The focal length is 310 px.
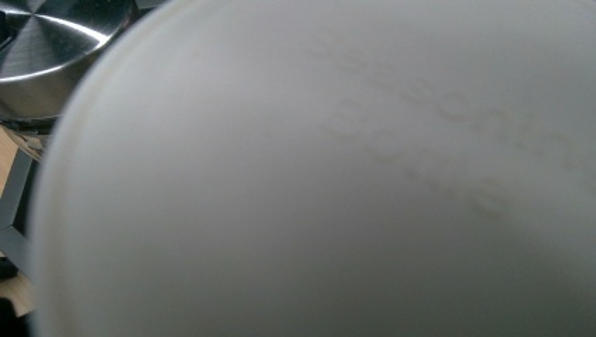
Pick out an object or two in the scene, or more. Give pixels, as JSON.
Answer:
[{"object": "white lid", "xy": [338, 183]}]

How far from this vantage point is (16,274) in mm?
286
